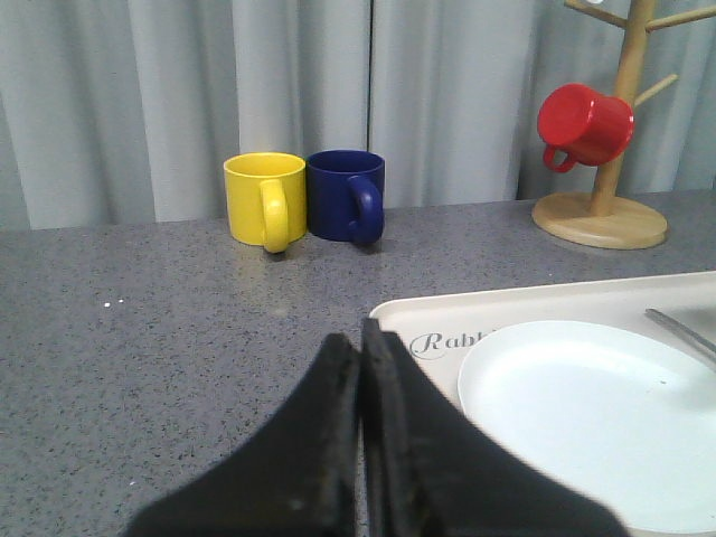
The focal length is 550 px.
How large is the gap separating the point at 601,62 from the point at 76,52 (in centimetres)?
60.3

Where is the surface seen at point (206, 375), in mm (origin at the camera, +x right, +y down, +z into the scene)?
(-111, 96, 401)

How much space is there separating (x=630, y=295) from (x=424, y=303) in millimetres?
193

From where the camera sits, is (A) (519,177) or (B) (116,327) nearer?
(B) (116,327)

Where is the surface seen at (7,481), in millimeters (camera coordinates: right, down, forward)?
(-202, 137, 316)

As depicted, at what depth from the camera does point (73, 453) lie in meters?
0.335

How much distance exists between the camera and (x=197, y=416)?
36.3cm

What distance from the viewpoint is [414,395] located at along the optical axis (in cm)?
8.9

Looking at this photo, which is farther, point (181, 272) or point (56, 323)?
point (181, 272)

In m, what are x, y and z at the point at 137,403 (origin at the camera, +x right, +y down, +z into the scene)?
(-0.151, 0.108, 0.375)

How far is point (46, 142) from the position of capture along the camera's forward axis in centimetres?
60.1

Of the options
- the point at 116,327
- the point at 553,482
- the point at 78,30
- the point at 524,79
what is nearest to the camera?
the point at 553,482

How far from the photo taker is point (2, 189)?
0.622m

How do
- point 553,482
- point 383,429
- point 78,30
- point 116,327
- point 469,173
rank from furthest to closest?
point 469,173
point 78,30
point 116,327
point 383,429
point 553,482

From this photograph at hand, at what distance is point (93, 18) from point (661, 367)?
0.632m

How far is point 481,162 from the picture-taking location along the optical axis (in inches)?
27.65

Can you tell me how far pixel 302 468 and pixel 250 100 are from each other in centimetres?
59.8

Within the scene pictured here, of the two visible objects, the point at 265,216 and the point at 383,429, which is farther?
the point at 265,216

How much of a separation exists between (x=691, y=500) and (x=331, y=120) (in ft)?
1.635

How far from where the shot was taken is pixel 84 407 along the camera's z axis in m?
0.371

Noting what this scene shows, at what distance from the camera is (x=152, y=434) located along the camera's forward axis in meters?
0.349

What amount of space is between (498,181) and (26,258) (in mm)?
552

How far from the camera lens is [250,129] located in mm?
638
